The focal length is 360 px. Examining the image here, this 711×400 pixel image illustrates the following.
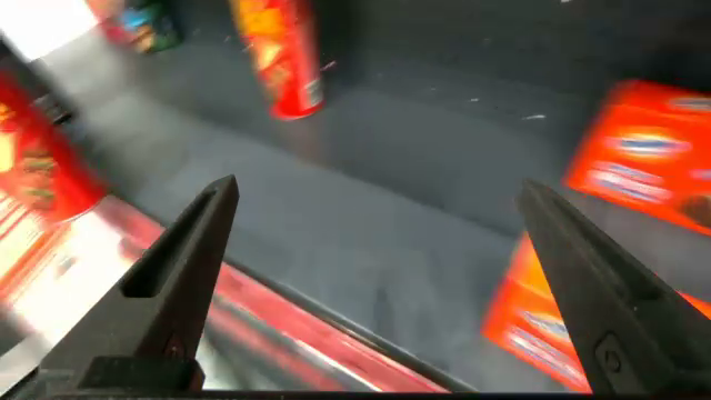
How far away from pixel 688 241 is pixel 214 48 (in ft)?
2.098

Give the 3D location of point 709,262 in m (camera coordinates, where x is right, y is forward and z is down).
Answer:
(0.297, 0.301, 0.053)

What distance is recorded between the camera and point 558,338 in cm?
22.6

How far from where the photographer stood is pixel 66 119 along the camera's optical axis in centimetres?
50.1

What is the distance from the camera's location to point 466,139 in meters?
0.413

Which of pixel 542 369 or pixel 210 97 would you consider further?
pixel 210 97

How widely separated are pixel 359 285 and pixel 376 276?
17 mm

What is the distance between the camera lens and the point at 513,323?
0.810ft

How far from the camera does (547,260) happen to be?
10.5 centimetres

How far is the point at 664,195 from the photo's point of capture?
1.039 feet

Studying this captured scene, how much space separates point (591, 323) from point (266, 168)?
37.1cm

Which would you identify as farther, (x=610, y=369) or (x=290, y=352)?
(x=290, y=352)

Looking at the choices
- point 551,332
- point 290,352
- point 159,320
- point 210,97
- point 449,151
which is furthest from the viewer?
point 210,97

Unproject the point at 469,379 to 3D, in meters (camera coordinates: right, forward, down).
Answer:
(0.086, 0.270, 0.134)

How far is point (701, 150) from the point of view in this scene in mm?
287

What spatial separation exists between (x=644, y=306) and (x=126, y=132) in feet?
1.785

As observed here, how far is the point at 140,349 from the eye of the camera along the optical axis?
0.211 feet

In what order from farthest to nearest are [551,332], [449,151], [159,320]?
[449,151]
[551,332]
[159,320]

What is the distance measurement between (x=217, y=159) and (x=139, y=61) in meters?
0.296

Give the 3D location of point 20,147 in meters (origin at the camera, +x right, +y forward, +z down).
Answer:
(-0.281, 0.305, -0.044)

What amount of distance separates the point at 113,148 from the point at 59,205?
12.3 cm

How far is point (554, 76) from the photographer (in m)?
0.437

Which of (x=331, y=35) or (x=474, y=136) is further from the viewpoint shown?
(x=331, y=35)
